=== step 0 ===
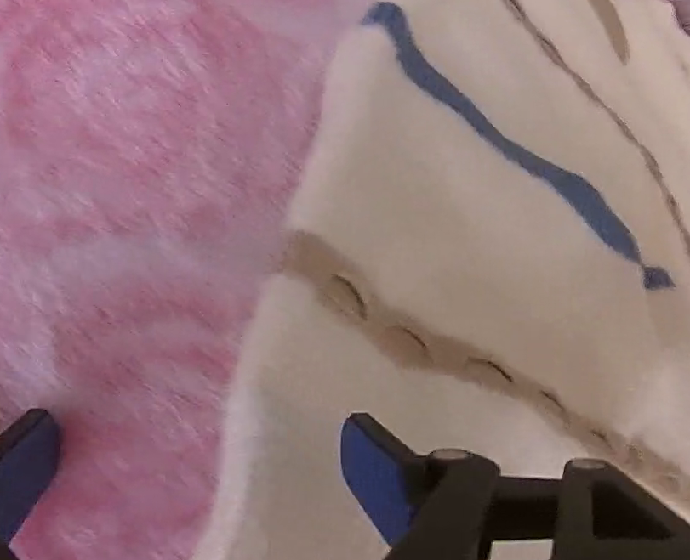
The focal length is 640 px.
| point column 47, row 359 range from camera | 15.5 cm |
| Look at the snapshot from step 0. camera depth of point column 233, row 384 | 18.7 cm |
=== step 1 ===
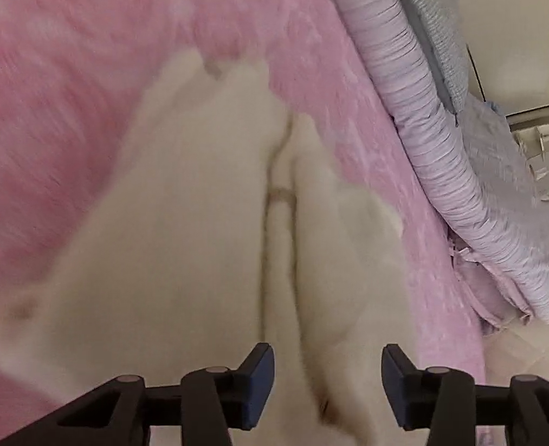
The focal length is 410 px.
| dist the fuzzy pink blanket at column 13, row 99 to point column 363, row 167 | 48.4 cm |
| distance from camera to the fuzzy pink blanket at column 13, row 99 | 14.8 cm |
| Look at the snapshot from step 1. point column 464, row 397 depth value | 7.9 cm |
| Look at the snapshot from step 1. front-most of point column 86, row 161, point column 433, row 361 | Point column 86, row 161 |
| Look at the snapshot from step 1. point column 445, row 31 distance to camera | 71.6 cm |
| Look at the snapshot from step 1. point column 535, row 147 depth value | 190.1 cm |
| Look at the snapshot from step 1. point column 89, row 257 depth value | 16.4 cm |
